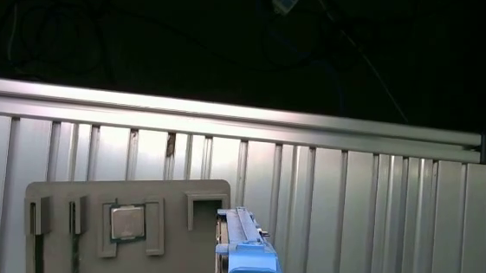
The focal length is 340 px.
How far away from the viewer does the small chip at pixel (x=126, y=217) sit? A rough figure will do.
I'd estimate 34 centimetres.
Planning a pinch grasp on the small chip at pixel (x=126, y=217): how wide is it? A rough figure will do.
3 centimetres wide.
